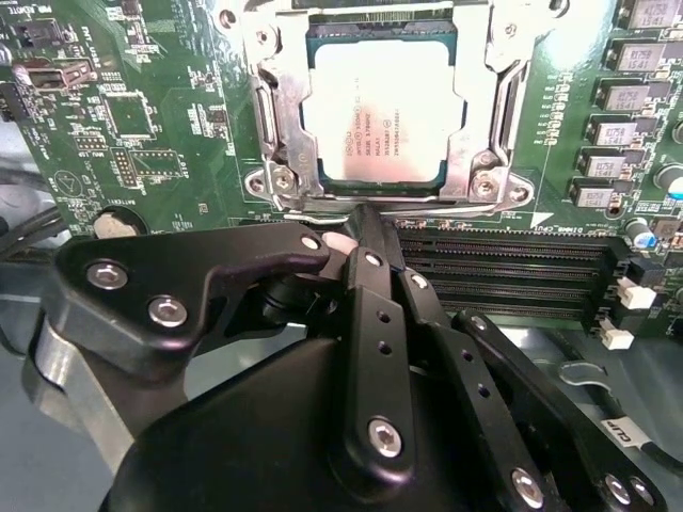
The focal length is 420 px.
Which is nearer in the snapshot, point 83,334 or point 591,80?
point 83,334

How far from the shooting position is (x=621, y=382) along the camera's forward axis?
158 mm

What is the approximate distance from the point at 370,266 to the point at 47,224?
179 mm

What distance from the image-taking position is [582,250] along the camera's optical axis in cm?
15.2

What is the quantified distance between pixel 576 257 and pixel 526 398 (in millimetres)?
79

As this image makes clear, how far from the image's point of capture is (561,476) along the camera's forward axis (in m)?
0.082

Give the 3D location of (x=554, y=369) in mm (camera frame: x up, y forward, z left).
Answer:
(-46, 168, -86)

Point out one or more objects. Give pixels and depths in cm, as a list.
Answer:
- cpu (379, 107): 13.0 cm

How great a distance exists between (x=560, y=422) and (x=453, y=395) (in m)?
0.026

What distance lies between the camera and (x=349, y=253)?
0.123 m

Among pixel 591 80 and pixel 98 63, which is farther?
pixel 98 63

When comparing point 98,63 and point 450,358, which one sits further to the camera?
point 98,63

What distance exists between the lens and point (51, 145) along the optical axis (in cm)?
16.9

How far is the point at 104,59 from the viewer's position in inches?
5.69

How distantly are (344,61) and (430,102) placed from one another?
0.094 ft

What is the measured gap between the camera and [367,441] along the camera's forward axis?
0.199 ft

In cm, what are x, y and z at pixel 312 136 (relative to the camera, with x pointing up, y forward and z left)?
(3.9, 14.0, 0.9)

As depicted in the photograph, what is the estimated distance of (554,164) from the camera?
13.8cm
